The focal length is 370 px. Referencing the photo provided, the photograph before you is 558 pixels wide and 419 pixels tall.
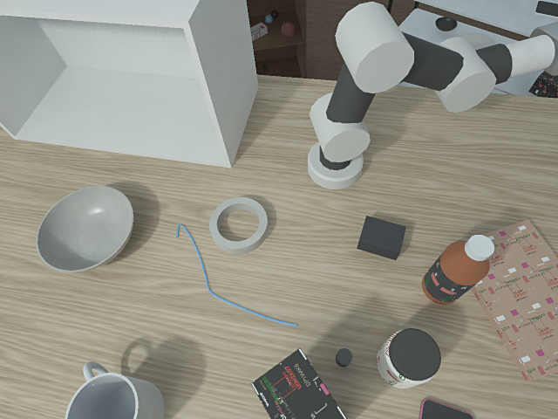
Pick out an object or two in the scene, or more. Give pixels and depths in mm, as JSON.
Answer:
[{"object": "mug", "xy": [114, 397], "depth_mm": 532}, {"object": "bottle", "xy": [458, 270], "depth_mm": 477}, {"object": "cap", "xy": [343, 357], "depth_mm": 517}]

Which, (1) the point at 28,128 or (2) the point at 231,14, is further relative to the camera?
(1) the point at 28,128

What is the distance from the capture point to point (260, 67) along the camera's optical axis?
208.8cm

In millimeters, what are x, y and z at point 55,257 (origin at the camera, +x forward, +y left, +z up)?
(626, 384, -83)

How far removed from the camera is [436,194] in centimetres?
67.3

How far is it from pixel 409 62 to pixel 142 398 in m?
0.548

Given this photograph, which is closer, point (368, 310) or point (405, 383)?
point (405, 383)

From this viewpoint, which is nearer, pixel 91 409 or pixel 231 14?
pixel 91 409

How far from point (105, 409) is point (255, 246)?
0.323 metres

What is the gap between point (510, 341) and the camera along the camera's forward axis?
52.5 centimetres

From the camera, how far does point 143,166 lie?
75.1 cm

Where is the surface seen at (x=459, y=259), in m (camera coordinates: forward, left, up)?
(0.472, -0.234, -0.065)

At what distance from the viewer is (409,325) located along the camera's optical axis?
560 mm

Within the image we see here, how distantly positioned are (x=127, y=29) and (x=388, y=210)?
662 mm

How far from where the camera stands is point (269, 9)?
185.9cm

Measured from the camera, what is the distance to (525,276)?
0.571 meters

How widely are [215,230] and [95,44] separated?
1.817 ft

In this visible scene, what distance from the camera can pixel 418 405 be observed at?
50.6 centimetres
